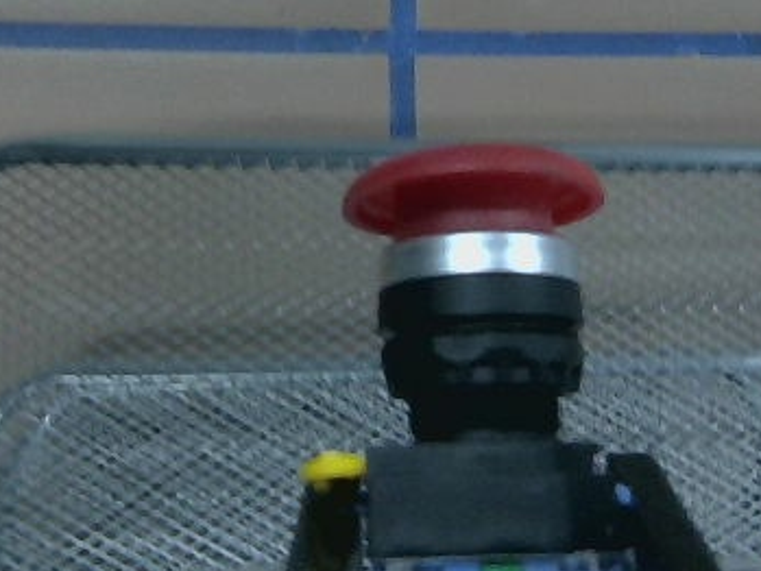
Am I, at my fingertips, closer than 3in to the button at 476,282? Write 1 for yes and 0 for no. 1
